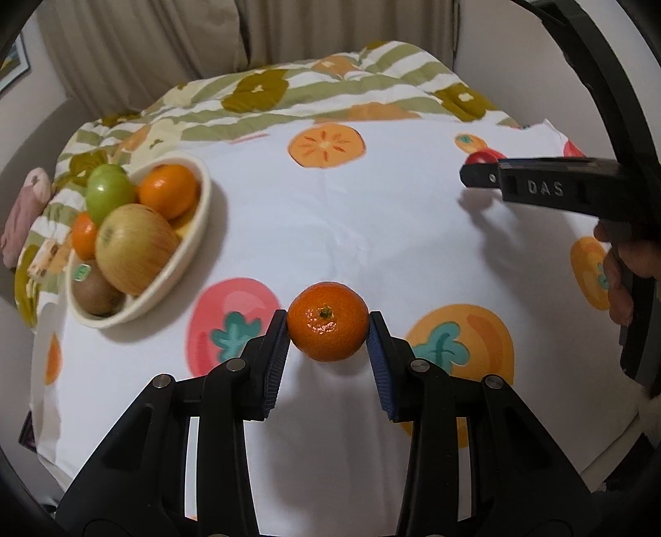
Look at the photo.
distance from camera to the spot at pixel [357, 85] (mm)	634
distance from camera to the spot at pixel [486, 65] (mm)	719
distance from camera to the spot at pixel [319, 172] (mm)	232
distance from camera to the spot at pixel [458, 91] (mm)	629
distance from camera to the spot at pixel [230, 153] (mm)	269
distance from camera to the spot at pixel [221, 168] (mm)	254
